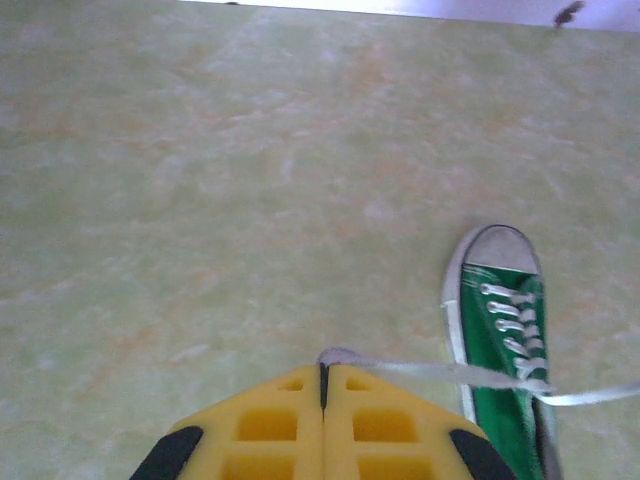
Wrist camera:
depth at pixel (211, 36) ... 0.473 m
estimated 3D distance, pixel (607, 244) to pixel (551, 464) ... 0.264 m
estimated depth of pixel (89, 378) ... 0.303 m
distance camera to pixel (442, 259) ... 0.396 m
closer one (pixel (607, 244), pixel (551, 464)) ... pixel (551, 464)
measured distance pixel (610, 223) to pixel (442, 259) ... 0.224 m
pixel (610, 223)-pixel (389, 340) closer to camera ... pixel (389, 340)
